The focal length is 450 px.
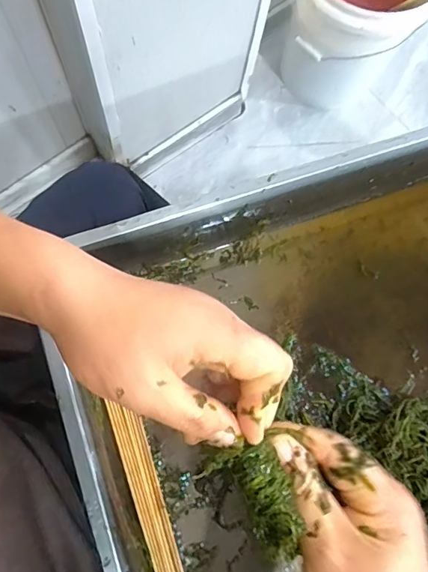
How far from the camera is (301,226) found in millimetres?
470

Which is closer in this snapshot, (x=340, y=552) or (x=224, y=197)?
(x=340, y=552)

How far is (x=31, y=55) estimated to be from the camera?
77.9 centimetres

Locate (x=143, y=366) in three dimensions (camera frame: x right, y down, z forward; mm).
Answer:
(-35, 39, 217)

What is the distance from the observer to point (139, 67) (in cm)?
78.6

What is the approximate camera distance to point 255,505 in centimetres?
23.6

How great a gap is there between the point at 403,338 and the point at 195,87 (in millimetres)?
743

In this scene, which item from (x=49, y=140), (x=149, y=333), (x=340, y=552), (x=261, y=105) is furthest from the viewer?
(x=261, y=105)

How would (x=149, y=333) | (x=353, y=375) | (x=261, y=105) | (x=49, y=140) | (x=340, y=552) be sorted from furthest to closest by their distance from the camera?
(x=261, y=105), (x=49, y=140), (x=353, y=375), (x=340, y=552), (x=149, y=333)

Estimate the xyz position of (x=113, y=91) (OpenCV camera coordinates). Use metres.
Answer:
(-0.180, -0.347, 0.785)

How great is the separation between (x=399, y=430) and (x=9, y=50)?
0.81 m

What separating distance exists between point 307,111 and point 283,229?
883 mm

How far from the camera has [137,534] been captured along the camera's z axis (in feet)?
1.21

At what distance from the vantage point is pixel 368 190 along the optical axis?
18.45 inches

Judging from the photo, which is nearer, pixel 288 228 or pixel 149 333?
pixel 149 333

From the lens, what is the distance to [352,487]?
0.25m

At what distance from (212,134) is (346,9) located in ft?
1.30

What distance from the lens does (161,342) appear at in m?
0.22

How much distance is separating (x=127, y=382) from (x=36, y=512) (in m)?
0.12

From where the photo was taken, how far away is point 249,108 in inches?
47.16

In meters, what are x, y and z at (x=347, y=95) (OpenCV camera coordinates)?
(0.378, -0.545, 1.328)

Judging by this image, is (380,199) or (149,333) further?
(380,199)

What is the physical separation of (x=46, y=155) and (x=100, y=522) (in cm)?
93.5
